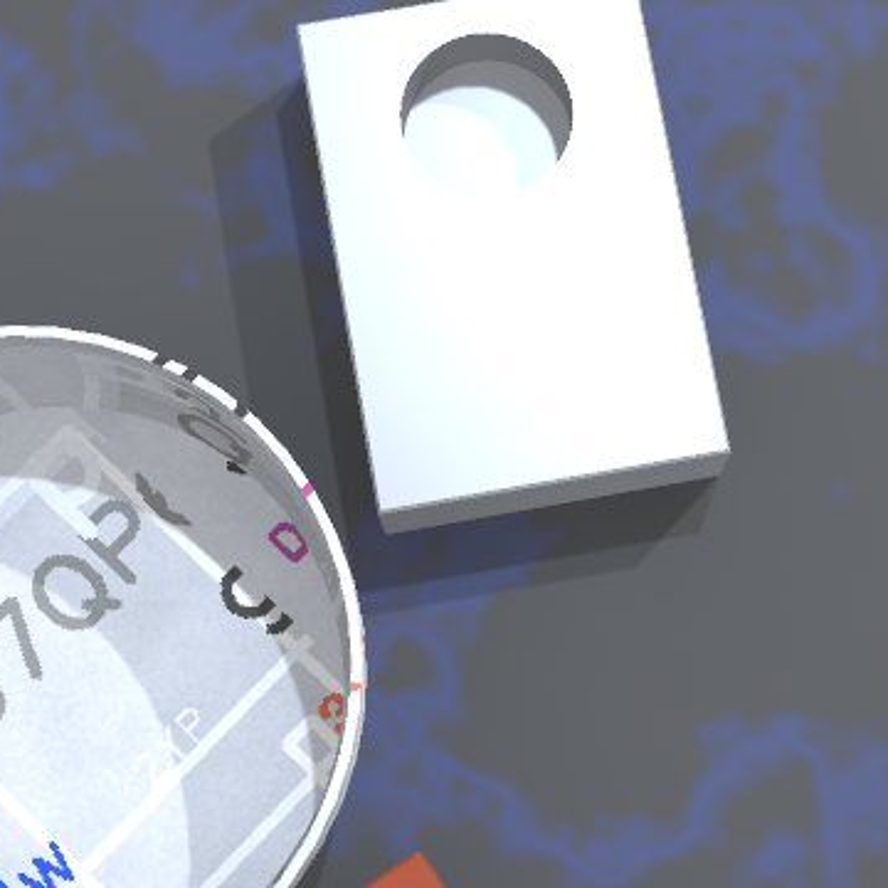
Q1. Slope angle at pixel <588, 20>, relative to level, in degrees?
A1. 0°

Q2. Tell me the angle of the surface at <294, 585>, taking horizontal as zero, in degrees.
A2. 0°

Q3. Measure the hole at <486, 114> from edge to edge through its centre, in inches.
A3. 1 in

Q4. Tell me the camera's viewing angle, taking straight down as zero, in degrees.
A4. 11°

